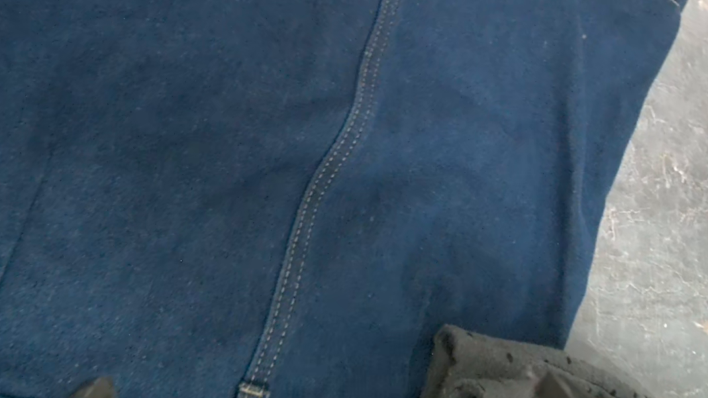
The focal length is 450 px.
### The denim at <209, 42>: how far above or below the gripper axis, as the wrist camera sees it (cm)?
up by 3.5

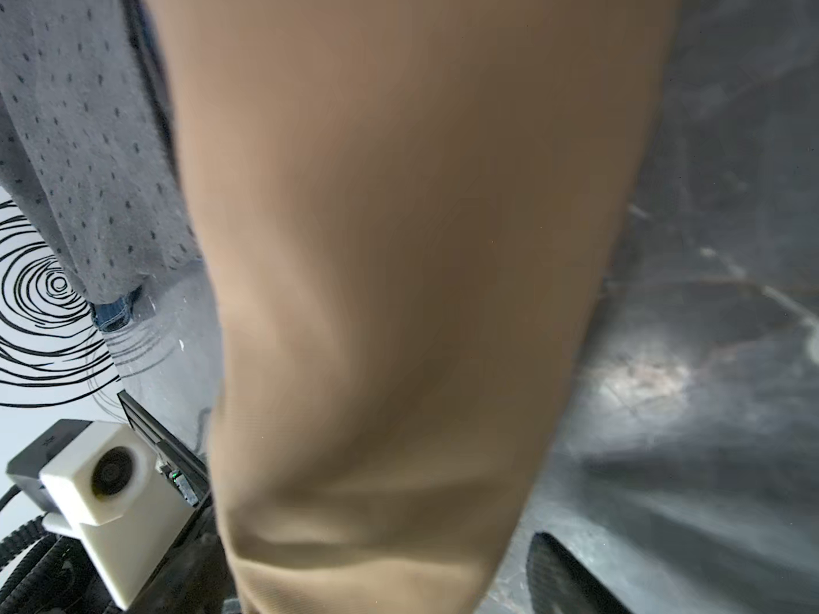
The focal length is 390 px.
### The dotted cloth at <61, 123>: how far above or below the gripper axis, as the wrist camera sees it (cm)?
up by 9.0

